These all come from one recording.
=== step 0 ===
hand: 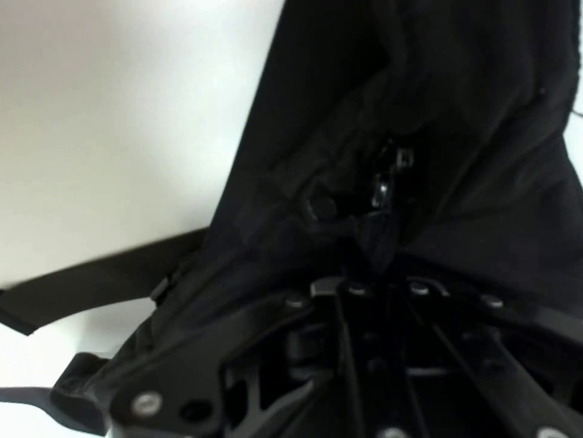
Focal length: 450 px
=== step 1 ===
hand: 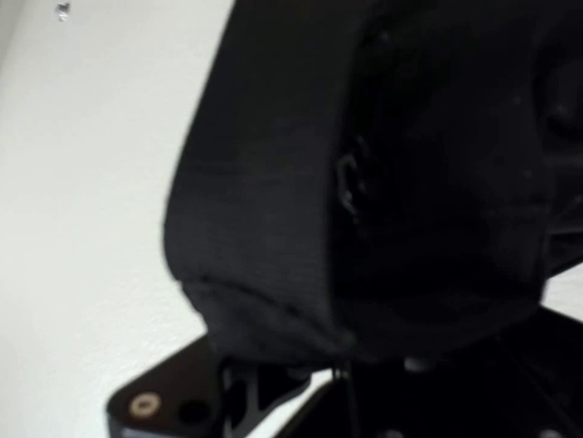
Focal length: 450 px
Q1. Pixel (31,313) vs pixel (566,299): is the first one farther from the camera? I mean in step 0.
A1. Yes

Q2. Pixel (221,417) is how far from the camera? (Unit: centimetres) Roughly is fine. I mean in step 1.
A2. Approximately 9 cm

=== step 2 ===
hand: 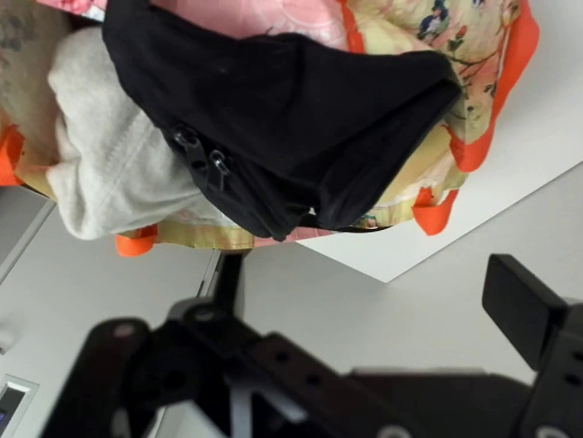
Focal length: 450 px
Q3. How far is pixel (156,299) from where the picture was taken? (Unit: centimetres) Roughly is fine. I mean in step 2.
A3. Approximately 207 cm

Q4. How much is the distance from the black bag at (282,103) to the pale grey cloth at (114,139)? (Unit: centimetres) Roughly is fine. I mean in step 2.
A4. Approximately 11 cm

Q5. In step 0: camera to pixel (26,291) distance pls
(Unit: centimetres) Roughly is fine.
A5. Approximately 25 cm

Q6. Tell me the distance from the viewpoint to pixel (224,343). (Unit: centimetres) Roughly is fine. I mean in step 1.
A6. Approximately 10 cm

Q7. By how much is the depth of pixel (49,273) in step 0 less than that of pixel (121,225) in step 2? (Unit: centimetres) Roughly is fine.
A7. 6 cm

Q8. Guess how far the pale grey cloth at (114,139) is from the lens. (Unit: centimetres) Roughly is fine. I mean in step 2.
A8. Approximately 26 cm

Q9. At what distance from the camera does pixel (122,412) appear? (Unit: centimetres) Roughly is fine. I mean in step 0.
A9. Approximately 8 cm

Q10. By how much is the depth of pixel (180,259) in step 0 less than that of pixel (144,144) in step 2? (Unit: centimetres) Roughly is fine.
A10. 5 cm

